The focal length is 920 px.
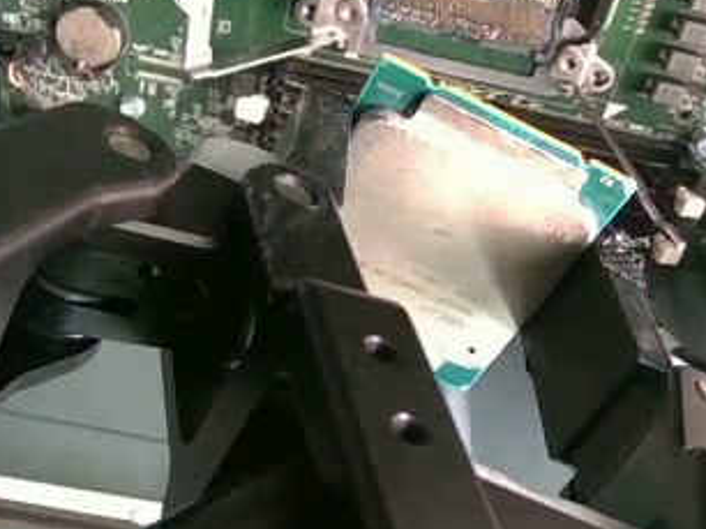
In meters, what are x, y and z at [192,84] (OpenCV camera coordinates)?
(-0.052, -0.059, 0.301)

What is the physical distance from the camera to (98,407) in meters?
0.220

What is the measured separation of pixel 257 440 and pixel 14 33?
24.2 cm

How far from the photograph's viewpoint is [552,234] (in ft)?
0.467

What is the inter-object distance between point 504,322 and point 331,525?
3.30 inches

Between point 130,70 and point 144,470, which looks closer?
point 144,470

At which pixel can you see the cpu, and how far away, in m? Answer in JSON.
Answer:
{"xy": [481, 229], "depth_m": 0.142}

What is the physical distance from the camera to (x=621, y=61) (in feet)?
0.934

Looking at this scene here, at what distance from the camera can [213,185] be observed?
0.117m

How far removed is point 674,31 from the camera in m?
0.275

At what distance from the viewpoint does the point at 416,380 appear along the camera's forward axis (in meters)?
0.086

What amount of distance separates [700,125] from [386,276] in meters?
0.190

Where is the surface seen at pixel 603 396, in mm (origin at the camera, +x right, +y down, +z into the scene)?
(35, 18, 125)

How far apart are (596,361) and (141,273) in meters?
0.065

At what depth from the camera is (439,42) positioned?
0.936ft

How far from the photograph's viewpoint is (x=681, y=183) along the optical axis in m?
0.300

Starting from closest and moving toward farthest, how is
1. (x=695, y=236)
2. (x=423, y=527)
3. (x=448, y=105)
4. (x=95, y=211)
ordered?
(x=423, y=527) < (x=95, y=211) < (x=448, y=105) < (x=695, y=236)

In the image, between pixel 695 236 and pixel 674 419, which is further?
pixel 695 236
